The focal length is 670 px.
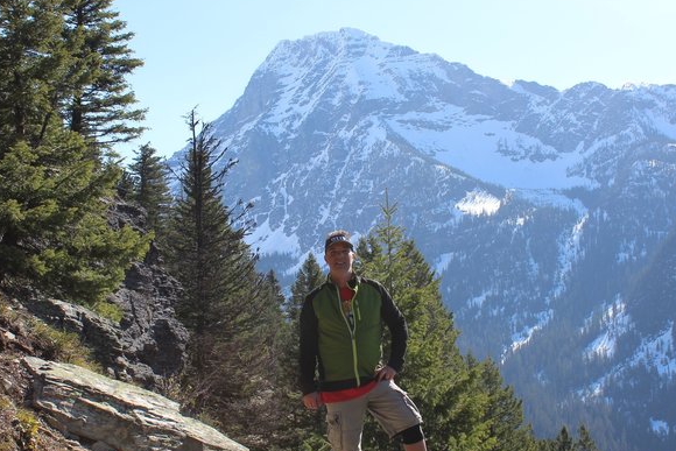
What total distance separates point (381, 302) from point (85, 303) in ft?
25.5

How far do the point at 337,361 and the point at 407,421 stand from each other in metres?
0.82

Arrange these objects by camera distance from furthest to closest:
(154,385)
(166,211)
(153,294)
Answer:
(166,211) > (153,294) > (154,385)

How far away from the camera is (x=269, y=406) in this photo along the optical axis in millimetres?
21239

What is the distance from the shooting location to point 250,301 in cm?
2384

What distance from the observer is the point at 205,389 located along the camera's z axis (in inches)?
666

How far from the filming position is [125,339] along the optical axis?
605 inches

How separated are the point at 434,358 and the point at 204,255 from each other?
11.7 m

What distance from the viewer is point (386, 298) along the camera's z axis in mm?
6217

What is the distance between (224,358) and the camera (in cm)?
2092

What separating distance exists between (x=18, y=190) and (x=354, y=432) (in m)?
7.37

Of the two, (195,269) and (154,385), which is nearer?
(154,385)

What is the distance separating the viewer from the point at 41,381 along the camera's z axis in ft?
26.0

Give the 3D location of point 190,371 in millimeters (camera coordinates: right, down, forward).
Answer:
(-4350, 4305, 19551)

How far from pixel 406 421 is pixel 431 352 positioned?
289 inches

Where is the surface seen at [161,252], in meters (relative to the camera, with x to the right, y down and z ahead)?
(-6.66, 1.03, 25.24)

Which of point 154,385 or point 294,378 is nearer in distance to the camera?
point 154,385

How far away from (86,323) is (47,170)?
2.80 m

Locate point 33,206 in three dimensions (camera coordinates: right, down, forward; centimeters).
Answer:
(-498, -30, 1100)

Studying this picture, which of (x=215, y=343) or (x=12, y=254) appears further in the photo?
(x=215, y=343)

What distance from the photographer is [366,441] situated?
39.2ft

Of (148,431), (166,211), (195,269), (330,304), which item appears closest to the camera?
(330,304)

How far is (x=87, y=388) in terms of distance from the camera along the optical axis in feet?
26.9
